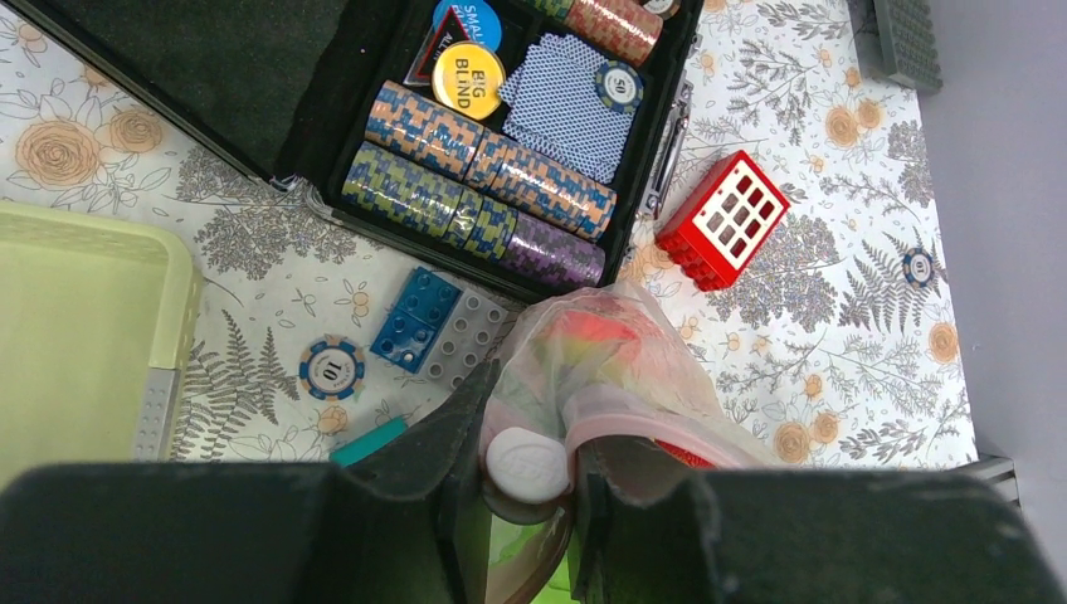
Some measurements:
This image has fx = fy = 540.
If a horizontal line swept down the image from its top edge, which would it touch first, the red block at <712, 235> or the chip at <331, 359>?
The red block.
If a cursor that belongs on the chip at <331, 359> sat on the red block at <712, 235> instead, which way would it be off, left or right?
Right.
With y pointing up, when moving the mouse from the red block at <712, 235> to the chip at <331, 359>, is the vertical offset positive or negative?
Negative.
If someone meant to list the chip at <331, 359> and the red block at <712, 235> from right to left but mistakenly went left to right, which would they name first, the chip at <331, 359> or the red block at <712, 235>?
The chip.
